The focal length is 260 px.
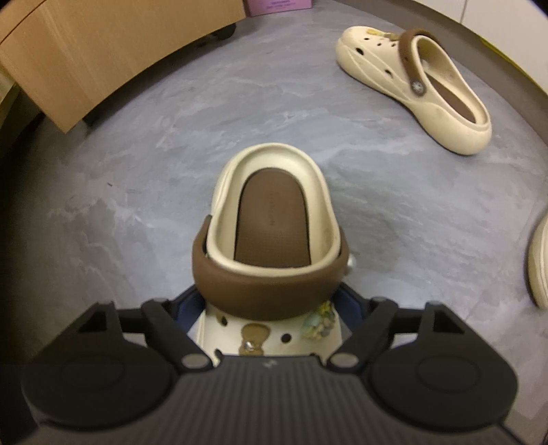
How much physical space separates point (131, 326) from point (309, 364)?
2.56 inches

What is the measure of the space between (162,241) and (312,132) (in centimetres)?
21.6

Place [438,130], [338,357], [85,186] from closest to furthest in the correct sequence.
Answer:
1. [338,357]
2. [438,130]
3. [85,186]

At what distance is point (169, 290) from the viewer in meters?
0.24

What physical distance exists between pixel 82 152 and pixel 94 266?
0.771 feet

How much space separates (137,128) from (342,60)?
12.94 inches

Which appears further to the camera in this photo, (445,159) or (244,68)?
(244,68)

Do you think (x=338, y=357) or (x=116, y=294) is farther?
(x=116, y=294)

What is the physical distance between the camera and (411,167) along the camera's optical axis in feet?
0.84

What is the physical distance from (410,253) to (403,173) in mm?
93

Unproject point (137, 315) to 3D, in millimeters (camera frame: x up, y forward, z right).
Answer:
(-32, 81, -50)

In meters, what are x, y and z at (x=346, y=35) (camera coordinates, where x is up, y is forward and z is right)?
(0.277, 0.277, 0.106)

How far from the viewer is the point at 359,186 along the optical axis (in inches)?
10.14

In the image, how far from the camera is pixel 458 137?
8.99 inches

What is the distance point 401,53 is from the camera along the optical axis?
0.720 feet

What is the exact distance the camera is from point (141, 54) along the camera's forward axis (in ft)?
1.01

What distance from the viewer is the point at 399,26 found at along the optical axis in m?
0.39

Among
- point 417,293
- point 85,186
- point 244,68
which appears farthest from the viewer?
point 244,68

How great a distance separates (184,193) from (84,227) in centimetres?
17.1

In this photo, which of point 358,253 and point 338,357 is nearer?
point 338,357

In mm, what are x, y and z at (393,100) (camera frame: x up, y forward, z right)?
(180, 297, 169)

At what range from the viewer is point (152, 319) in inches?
3.04

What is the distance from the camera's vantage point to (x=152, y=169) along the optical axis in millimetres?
304
